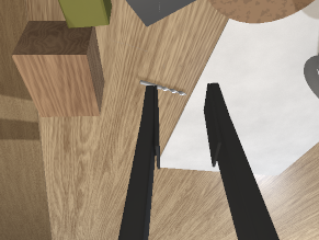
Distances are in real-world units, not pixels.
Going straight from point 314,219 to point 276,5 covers 60.7 cm.
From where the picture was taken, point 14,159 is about 183.9 cm away.
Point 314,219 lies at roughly 65.5 cm from the camera.
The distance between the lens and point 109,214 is 56.2 cm.
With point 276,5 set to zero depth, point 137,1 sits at -3.9 cm.
